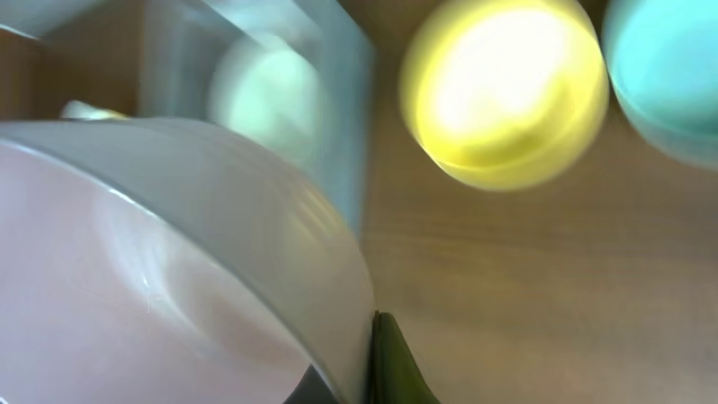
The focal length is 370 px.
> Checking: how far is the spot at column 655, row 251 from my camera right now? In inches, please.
9.3
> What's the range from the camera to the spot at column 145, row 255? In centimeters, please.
12.4
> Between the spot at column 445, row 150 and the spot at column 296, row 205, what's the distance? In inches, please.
8.9
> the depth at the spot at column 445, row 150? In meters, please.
0.288
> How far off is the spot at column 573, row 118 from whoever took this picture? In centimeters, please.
25.9
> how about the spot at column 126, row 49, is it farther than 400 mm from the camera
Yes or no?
yes
